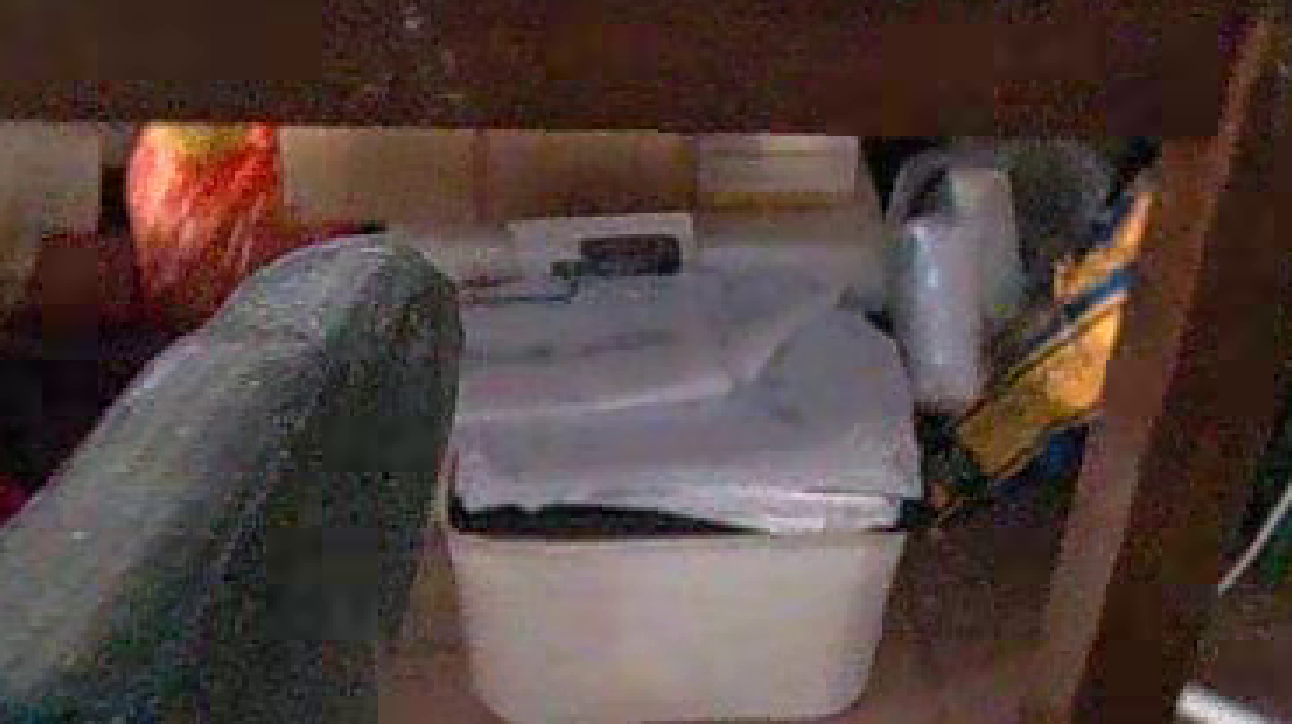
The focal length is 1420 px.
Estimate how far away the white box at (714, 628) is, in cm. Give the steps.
Actual span ~ 29.1 cm
Edges: (463, 627), (879, 630)
Span in pixels = sqrt((879 - 463)**2 + (630 - 627)**2) = 416 px
Distance = focal length * actual span / span in pixels = 1420 * 29.1 / 416 = 99.3 cm
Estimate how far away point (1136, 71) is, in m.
0.529
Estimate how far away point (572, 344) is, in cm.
99.0
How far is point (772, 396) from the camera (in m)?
0.977
